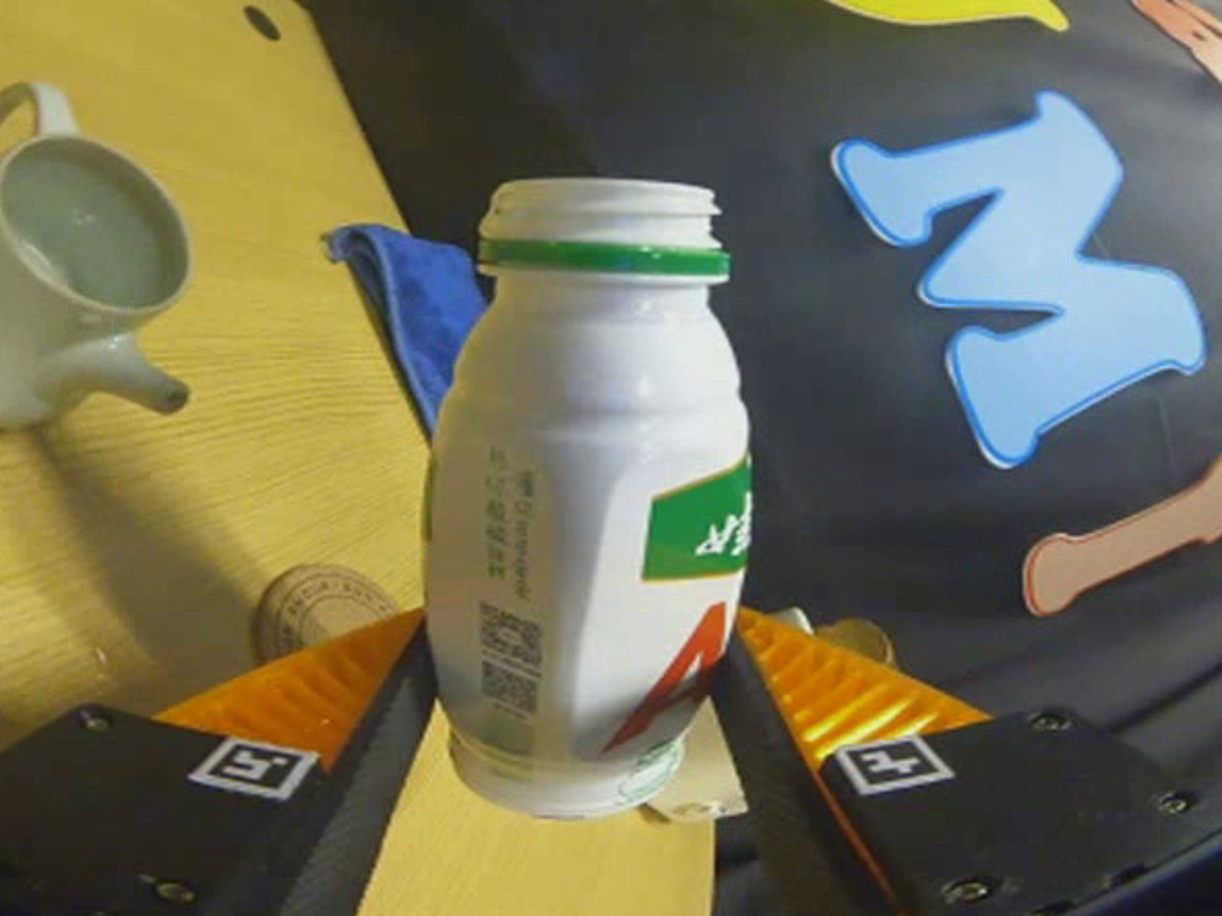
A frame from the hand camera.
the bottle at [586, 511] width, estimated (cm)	5.4
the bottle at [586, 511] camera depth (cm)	9.2
